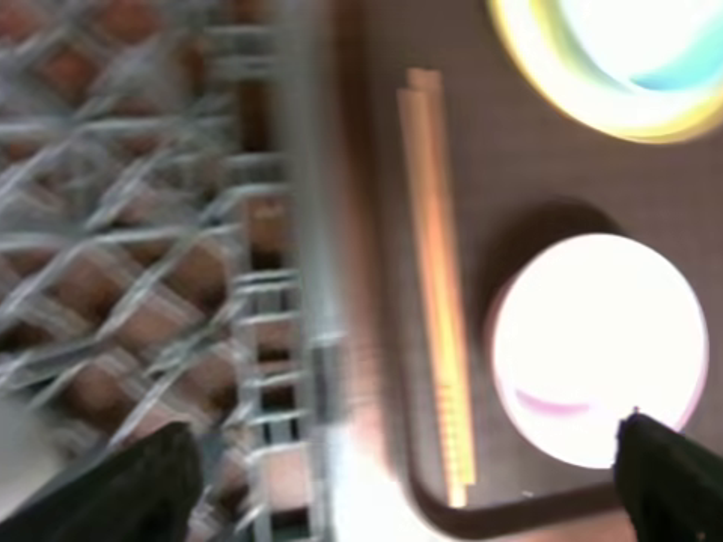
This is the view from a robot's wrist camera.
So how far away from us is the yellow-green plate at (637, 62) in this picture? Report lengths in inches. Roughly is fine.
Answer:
The depth is 12 inches.
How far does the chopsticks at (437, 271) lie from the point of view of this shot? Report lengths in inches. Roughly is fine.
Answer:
Its depth is about 11 inches.
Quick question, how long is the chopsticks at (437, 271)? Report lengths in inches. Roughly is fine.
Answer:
Around 10 inches long.
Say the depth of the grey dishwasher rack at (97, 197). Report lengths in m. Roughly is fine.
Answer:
It's roughly 0.24 meters from the lens.
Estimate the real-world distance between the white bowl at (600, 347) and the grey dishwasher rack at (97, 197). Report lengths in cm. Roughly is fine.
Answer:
About 29 centimeters apart.
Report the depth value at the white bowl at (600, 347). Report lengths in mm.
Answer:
Looks like 296 millimeters.
